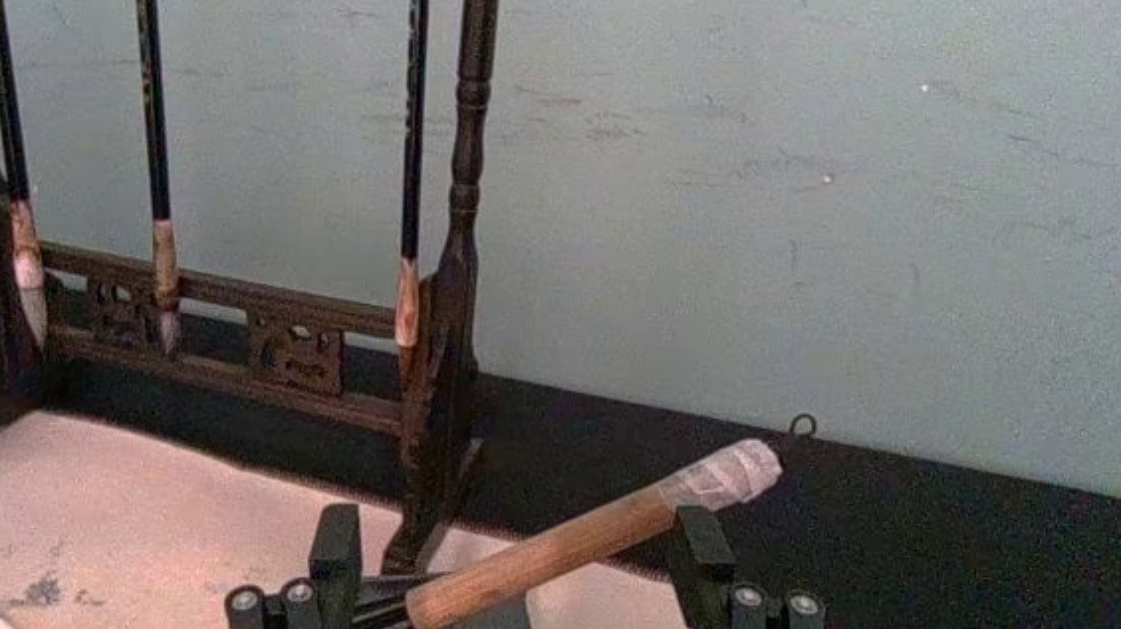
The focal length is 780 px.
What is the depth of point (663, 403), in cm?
49.0
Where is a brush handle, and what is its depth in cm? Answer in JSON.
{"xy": [739, 471], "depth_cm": 22.8}
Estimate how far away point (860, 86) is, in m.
0.40
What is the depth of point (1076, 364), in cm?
41.5
